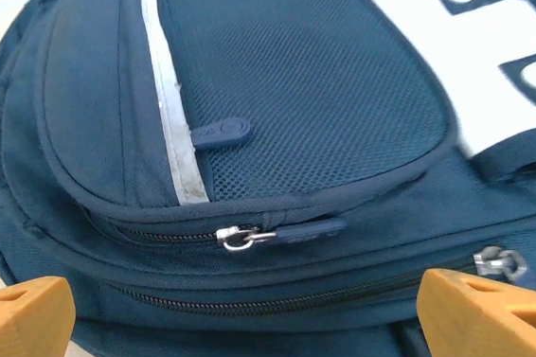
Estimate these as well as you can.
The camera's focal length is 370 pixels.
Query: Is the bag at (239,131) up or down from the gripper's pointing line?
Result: Up.
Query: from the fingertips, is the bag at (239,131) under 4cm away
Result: No.
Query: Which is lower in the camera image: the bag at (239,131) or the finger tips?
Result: The finger tips.
